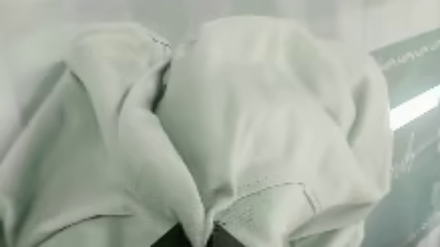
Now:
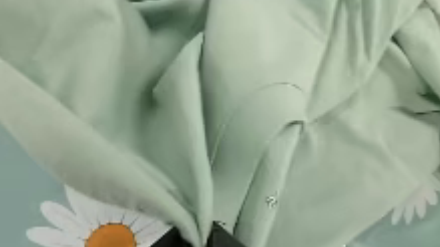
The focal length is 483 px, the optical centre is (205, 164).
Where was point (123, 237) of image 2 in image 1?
out of view
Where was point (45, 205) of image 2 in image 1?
out of view
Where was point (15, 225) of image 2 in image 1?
out of view
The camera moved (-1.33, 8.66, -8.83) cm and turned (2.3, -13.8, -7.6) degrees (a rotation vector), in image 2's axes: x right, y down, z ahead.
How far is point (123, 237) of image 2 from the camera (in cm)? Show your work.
In image 1: out of view, so can't triangulate
Estimated depth ≈ 35.6 cm
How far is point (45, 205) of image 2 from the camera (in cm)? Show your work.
In image 1: out of view, so can't triangulate
Estimated depth ≈ 32.4 cm
